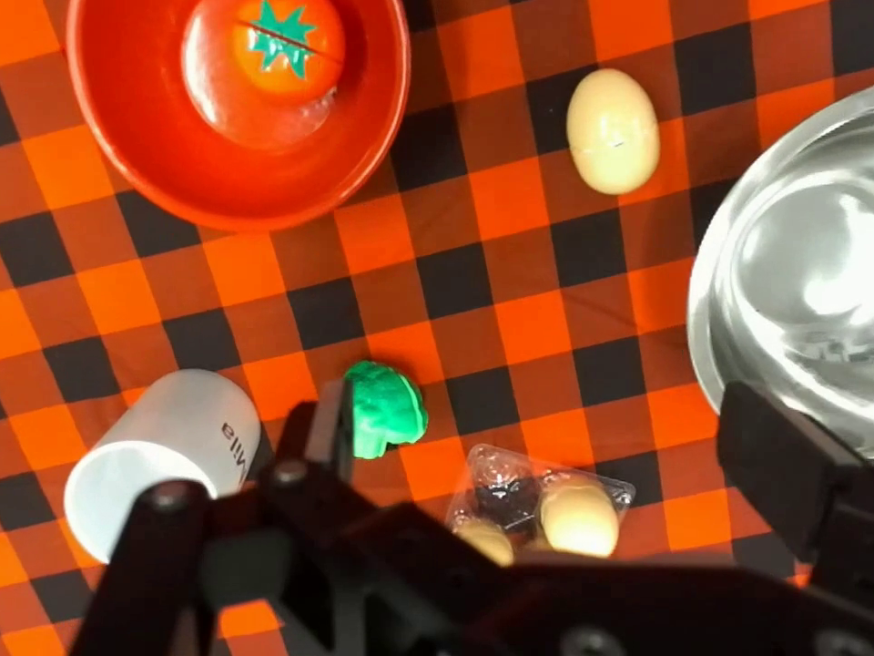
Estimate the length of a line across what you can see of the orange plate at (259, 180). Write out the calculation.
Real span ~ 15.5 cm
Edge pixels: (84, 114), (401, 114)
Apparent span = 401 - 84 = 317 px
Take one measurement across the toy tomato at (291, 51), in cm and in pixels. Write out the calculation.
Real span ~ 5.3 cm
Edge pixels: (233, 51), (343, 51)
Apparent span = 343 - 233 = 110 px
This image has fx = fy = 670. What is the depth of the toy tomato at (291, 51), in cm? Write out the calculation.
Depth = focal length * real span / apparent span = 670 * 5.3 / 110 = 32.3 cm
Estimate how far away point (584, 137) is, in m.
0.340
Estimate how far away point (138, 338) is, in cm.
41.5
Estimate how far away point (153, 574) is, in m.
0.090
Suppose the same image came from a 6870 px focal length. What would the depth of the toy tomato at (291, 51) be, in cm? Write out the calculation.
Depth = focal length * real span / apparent span = 6870 * 5.3 / 110 = 331.0 cm
